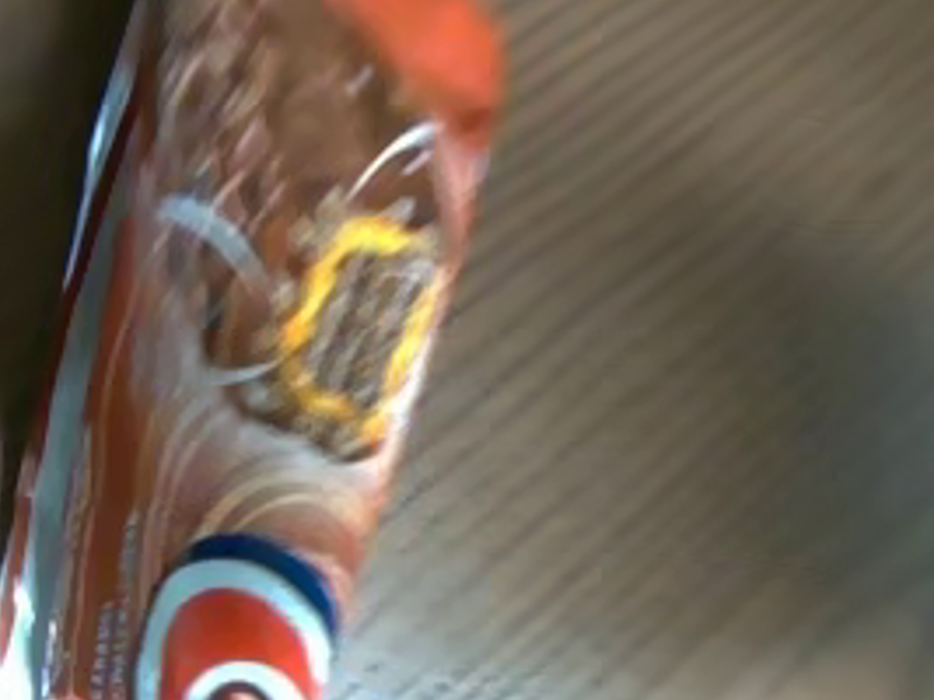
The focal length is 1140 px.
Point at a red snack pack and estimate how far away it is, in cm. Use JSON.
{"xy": [295, 127], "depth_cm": 11.5}
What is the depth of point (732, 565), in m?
0.19
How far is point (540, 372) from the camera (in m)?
0.17
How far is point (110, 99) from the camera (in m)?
0.12
